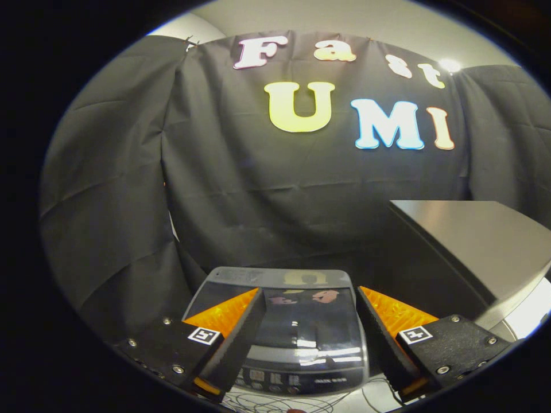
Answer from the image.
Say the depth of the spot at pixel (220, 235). 815 millimetres
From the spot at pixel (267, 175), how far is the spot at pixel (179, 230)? 485 millimetres
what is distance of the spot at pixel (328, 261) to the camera 860 millimetres
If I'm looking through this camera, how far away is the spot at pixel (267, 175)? 783 millimetres
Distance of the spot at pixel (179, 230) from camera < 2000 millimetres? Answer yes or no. Yes
